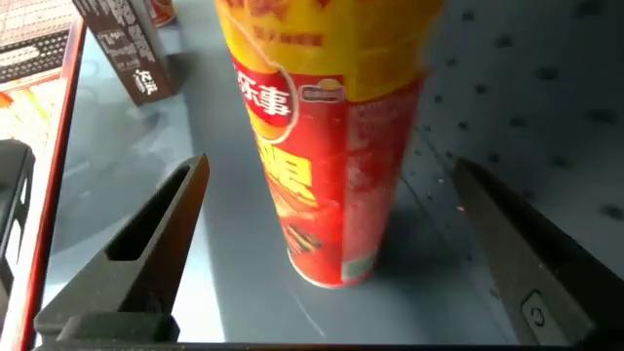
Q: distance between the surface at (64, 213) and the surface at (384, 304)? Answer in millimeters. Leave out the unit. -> 286
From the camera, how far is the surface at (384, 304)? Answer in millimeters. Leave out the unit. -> 227
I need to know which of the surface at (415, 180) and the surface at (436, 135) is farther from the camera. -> surface at (415, 180)
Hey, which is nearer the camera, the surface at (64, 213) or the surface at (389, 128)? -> surface at (389, 128)
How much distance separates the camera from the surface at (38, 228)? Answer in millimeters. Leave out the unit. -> 268
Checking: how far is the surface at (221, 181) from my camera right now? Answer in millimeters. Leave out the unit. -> 299
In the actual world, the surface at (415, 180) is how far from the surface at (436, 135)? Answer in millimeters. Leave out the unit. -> 57
